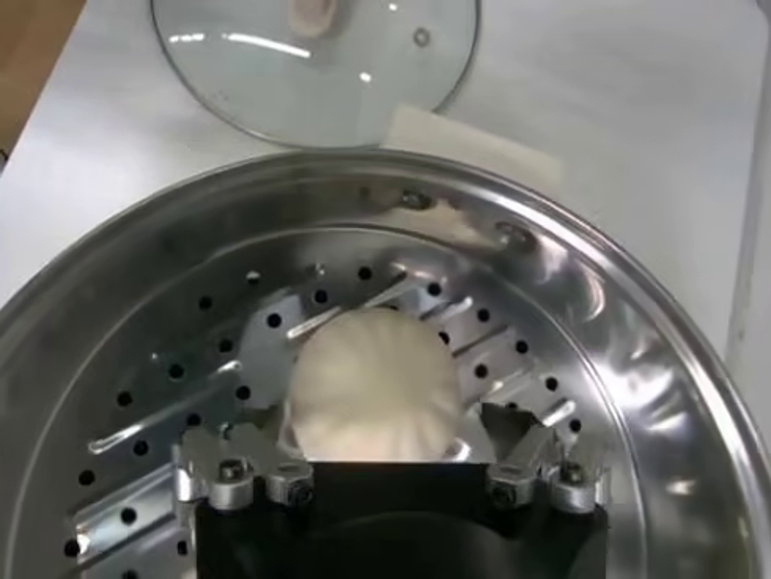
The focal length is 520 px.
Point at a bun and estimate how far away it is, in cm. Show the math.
Pixel: (370, 390)
Edges: (290, 384), (460, 384)
Apparent size = 460 - 290 = 170 px
Physical size ≈ 7.9 cm
Distance = focal length × physical size / apparent size = 520 × 7.9 / 170 = 24.2 cm
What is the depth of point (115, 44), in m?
0.427
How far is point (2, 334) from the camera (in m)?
0.164
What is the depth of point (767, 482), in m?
0.185
